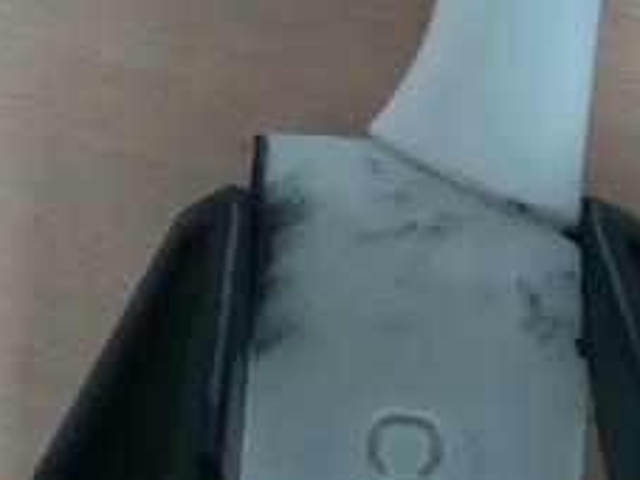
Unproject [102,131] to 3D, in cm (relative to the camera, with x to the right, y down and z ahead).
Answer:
(-3.3, -1.6, 14.3)

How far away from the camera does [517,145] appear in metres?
0.123

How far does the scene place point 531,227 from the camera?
0.121 m

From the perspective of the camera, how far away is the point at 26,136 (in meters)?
0.143

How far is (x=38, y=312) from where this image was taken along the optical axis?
0.450 ft

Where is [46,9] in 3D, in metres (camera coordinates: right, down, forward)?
(-0.043, -0.036, 0.147)

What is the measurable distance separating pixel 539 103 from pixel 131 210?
0.062m

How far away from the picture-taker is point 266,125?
143mm

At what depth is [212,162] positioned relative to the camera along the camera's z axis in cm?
14.1

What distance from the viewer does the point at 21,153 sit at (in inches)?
5.61

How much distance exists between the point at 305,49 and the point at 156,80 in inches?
0.93

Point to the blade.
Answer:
(441, 328)

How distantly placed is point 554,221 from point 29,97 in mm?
81

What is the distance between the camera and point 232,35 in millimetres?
146
